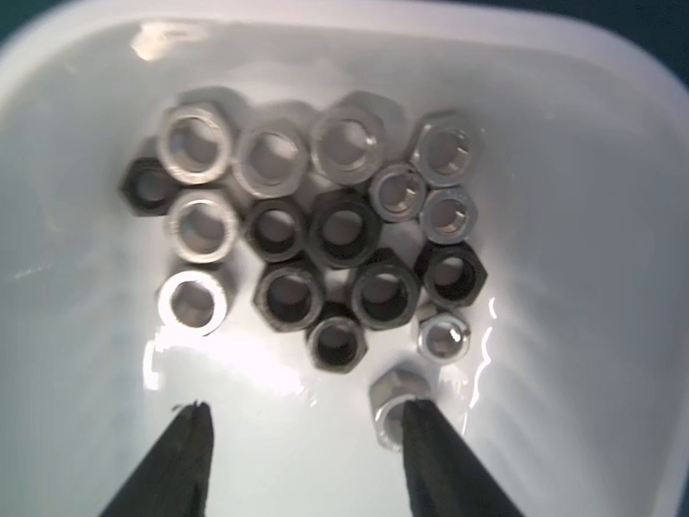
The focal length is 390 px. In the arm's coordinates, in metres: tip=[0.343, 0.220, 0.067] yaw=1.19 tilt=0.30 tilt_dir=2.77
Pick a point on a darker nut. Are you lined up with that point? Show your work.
Darker nut: pixel (448, 266)
Where the gripper would land: (298, 345)
Offset right in the image ≈ 0.054 m
Offset up in the image ≈ 0.027 m
Image right, in the arm's axes = (cos(yaw), sin(yaw)) = (cos(1.19), sin(1.19)) = (0.372, 0.928)
Image up, in the arm's axes = (-sin(yaw), cos(yaw)) = (-0.928, 0.372)
Move = offset right · image right + offset up · image up = 0.054 · (0.372, 0.928) + 0.027 · (-0.928, 0.372) = (-0.005, 0.060) m
Goal = tip + move = (0.343, 0.220) + (-0.005, 0.060) = (0.338, 0.280) m
Length of the move = √((-0.005)² + 0.060²) = 0.060 m
Lined up (within 0.02 m)? 0.060 ≥ 0.02, so no
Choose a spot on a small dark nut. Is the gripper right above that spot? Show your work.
Small dark nut: pixel (343, 237)
Where the gripper would land: (298, 345)
Offset right in the image ≈ 0.016 m
Offset up in the image ≈ 0.036 m
Image right, in the arm's axes = (cos(yaw), sin(yaw)) = (cos(1.19), sin(1.19)) = (0.372, 0.928)
Image up, in the arm's axes = (-sin(yaw), cos(yaw)) = (-0.928, 0.372)
Move = offset right · image right + offset up · image up = 0.016 · (0.372, 0.928) + 0.036 · (-0.928, 0.372) = (-0.027, 0.028) m
Goal = tip + move = (0.343, 0.220) + (-0.027, 0.028) = (0.316, 0.248) m
Length of the move = √((-0.027)² + 0.028²) = 0.039 m
Lined up (within 0.02 m)? 0.039 ≥ 0.02, so no
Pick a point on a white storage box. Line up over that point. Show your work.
White storage box: pixel (574, 398)
Where the gripper would land: (298, 345)
Offset right in the image ≈ 0.092 m
Offset up in the image ≈ -0.012 m
Image right, in the arm's axes = (cos(yaw), sin(yaw)) = (cos(1.19), sin(1.19)) = (0.372, 0.928)
Image up, in the arm's axes = (-sin(yaw), cos(yaw)) = (-0.928, 0.372)
Move = offset right · image right + offset up · image up = 0.092 · (0.372, 0.928) + (-0.012) · (-0.928, 0.372) = (0.045, 0.081) m
Goal = tip + move = (0.343, 0.220) + (0.045, 0.081) = (0.388, 0.301) m
Length of the move = √(0.045² + 0.081²) = 0.093 m
Already lined up (within 0.02 m)? 0.093 ≥ 0.02, so no
